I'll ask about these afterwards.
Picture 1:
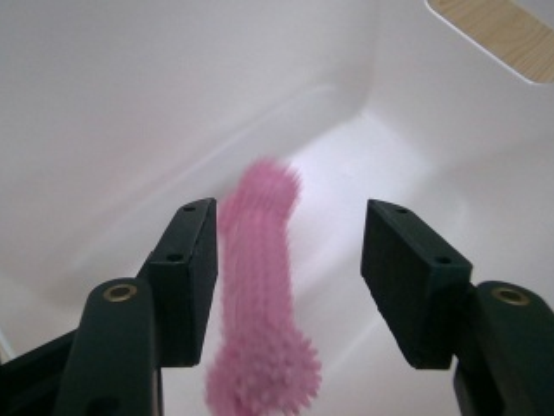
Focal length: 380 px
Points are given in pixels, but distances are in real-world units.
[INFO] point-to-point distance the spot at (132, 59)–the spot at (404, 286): 13.7 cm
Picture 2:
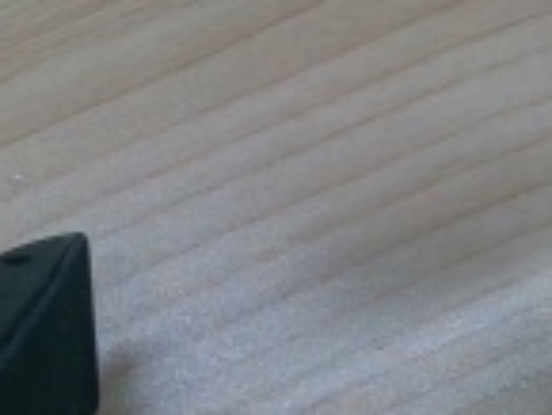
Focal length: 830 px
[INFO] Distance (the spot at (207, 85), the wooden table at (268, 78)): 1.0 cm
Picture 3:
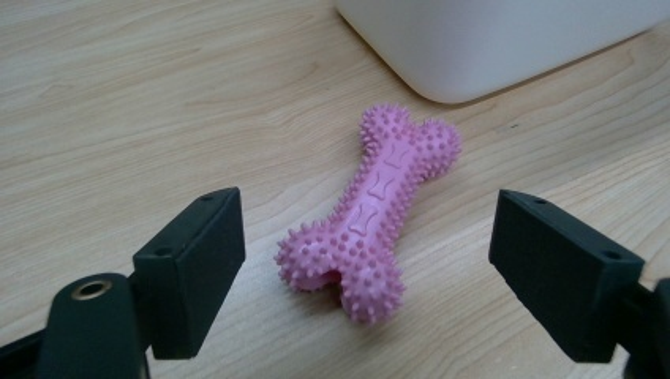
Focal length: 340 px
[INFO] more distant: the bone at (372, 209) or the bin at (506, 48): the bin
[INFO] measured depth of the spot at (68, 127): 21.9 cm
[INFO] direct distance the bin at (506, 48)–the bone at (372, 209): 12.6 cm
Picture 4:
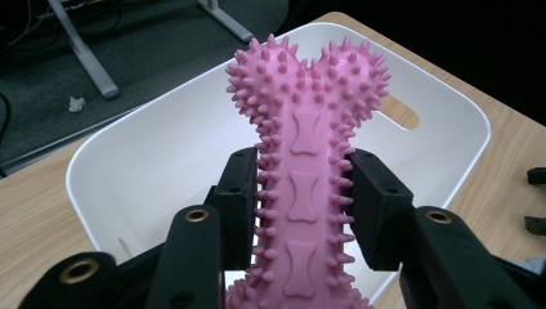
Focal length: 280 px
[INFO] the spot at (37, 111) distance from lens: 122.1 cm
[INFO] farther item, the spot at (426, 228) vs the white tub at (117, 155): the white tub at (117, 155)
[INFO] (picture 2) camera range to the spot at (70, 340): 8.6 cm
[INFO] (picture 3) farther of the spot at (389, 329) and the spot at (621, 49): the spot at (621, 49)
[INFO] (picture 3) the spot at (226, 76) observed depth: 24.6 cm
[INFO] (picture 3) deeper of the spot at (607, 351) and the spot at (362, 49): the spot at (362, 49)
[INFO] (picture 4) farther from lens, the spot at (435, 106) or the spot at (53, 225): the spot at (53, 225)
